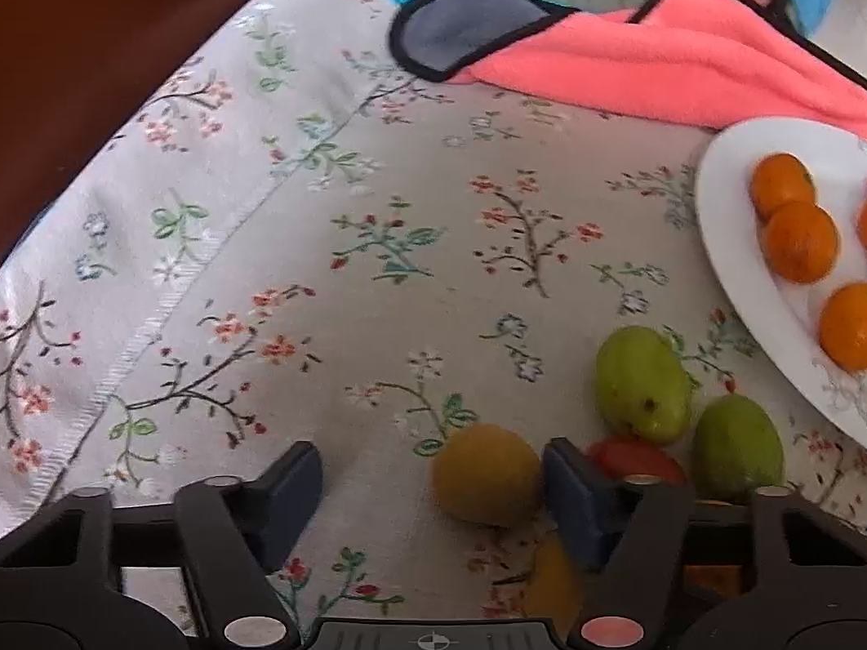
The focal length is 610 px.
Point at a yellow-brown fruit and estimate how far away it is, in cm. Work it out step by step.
Position in the image: (487, 476)
Opposite edges: (483, 526), (488, 423)
Size in the image = √((488 − 483)² + (526 − 423)²) = 103 px
True size ≈ 2.7 cm
Depth = focal length × true size ÷ size in the image = 610 × 2.7 ÷ 103 = 16.0 cm
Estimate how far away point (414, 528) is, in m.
0.159
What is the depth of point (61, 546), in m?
0.080
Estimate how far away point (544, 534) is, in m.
0.160
